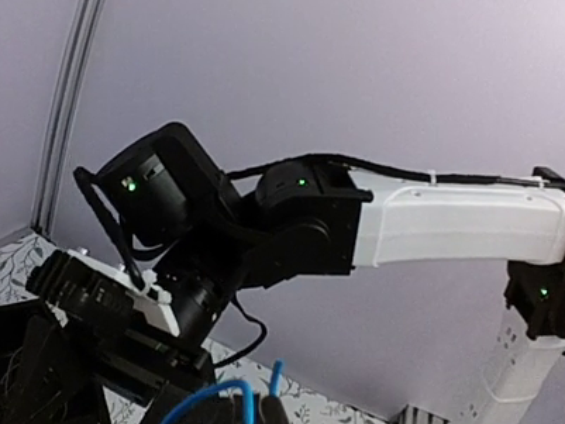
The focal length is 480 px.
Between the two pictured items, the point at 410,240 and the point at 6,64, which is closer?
the point at 410,240

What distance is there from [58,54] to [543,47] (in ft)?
2.38

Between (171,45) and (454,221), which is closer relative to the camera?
(454,221)

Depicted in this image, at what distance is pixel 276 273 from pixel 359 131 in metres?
0.39

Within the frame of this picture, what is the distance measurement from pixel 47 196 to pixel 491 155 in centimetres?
74.1

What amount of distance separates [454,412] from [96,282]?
71.5cm

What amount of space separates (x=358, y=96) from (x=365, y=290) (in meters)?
0.28

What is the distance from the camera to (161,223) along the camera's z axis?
0.968 feet

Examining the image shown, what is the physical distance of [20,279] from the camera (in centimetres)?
65.9

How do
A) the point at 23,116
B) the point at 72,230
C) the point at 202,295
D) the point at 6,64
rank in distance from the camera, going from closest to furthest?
the point at 202,295 → the point at 6,64 → the point at 23,116 → the point at 72,230

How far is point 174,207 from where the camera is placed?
29.6 centimetres

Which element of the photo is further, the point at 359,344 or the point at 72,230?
the point at 72,230

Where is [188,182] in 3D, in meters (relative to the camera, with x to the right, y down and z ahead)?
(-0.059, -0.018, 0.296)

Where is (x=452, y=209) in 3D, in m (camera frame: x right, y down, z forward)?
(0.116, -0.001, 0.313)

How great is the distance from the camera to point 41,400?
10.08 inches

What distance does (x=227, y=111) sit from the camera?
2.260 feet

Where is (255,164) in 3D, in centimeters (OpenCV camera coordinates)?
(-3.9, -7.0, 70.0)

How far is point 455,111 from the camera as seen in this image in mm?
602

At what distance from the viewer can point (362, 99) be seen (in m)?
0.63

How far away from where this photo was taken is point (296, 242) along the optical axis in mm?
293

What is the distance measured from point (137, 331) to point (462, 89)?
51.6 centimetres

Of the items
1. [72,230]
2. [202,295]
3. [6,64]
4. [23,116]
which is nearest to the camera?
[202,295]

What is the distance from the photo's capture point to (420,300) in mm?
690
